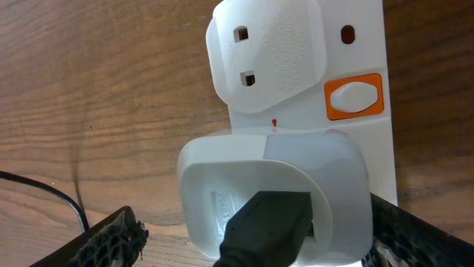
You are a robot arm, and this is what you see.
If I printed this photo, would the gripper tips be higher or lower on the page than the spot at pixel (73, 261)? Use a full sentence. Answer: The gripper tips are higher in the photo.
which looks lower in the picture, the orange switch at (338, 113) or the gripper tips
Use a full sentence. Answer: The gripper tips are lower in the picture.
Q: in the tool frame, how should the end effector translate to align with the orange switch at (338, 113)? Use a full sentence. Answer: To center the orange switch on the tool axis, the gripper moves 4.0 centimetres right and 3.9 centimetres up.
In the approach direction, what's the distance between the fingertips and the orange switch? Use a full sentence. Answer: The approach depth from the fingertips to the orange switch is about 1.7 centimetres.
